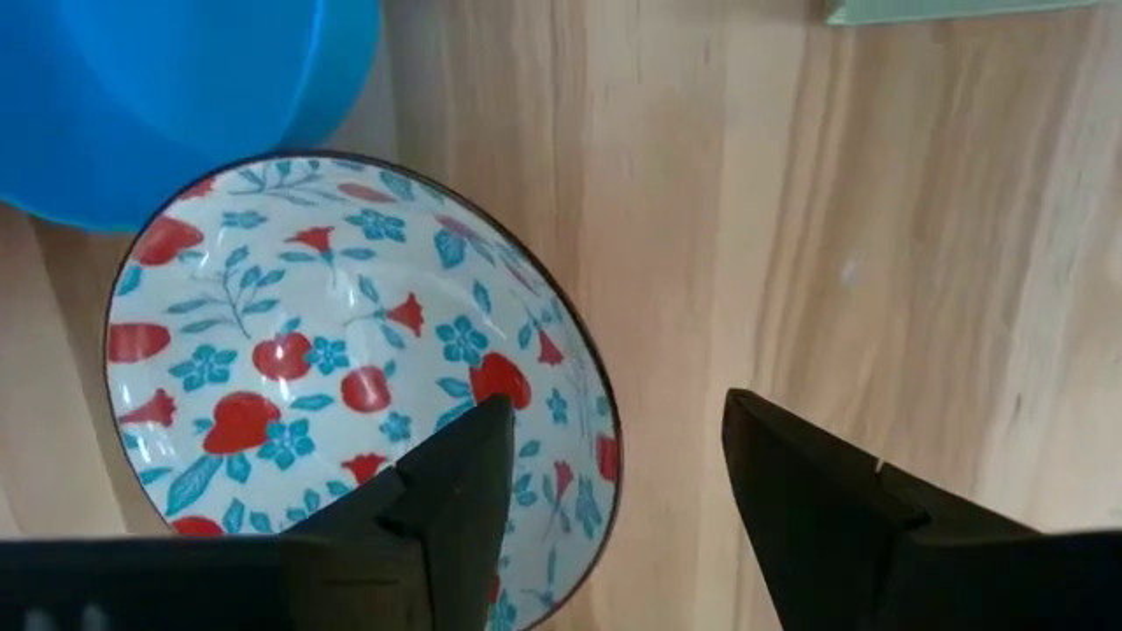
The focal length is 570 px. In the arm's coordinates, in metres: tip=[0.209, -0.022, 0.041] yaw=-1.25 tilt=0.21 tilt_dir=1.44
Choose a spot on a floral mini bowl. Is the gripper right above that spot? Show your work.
Floral mini bowl: at (333, 305)
Going straight down, the gripper lands at: (627, 410)
Error right in the image ≈ -0.089 m
Error up in the image ≈ 0.006 m
Image right, in the arm's axes = (cos(yaw), sin(yaw)) = (cos(-1.25), sin(-1.25)) = (0.315, -0.949)
Image up, in the arm's axes = (-sin(yaw), cos(yaw)) = (0.949, 0.315)
Move = error right · image right + error up · image up = -0.089 · (0.315, -0.949) + 0.006 · (0.949, 0.315) = (-0.022, 0.086) m
Goal = tip + move = (0.209, -0.022) + (-0.022, 0.086) = (0.187, 0.064) m
Length of the move = √((-0.022)² + 0.086²) = 0.089 m
Lined up (within 0.02 m)? 0.089 ≥ 0.02, so no
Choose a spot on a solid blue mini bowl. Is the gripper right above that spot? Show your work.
Solid blue mini bowl: at (162, 88)
Going straight down, the gripper lands at: (627, 410)
Error right in the image ≈ -0.143 m
Error up in the image ≈ 0.068 m
Image right, in the arm's axes = (cos(yaw), sin(yaw)) = (cos(-1.25), sin(-1.25)) = (0.315, -0.949)
Image up, in the arm's axes = (-sin(yaw), cos(yaw)) = (0.949, 0.315)
Move = error right · image right + error up · image up = -0.143 · (0.315, -0.949) + 0.068 · (0.949, 0.315) = (0.019, 0.157) m
Goal = tip + move = (0.209, -0.022) + (0.019, 0.157) = (0.228, 0.135) m
Length of the move = √(0.019² + 0.157²) = 0.158 m
Lined up (within 0.02 m)? 0.158 ≥ 0.02, so no
